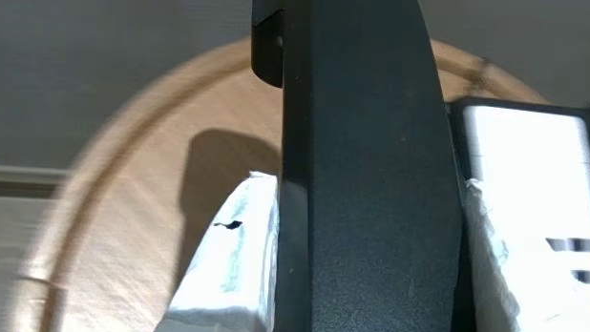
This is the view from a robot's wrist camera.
[request] Which lies at the greater depth: the spot at x=158, y=289 or the handset near x=357, y=213?
(A) the spot at x=158, y=289
(B) the handset near x=357, y=213
[reply] (A)
[request] Is the spot at x=504, y=93 further away from the camera than the spot at x=497, y=254?
(A) Yes
(B) No
[reply] (A)
[request] Please report the distance between the lens and the spot at x=96, y=322.
(A) 6.8 inches
(B) 11.5 inches
(C) 19.4 inches
(D) 32.9 inches
[reply] (B)
[request] Which is at less depth: the spot at x=155, y=200 or the spot at x=376, y=48?
(A) the spot at x=376, y=48
(B) the spot at x=155, y=200
[reply] (A)
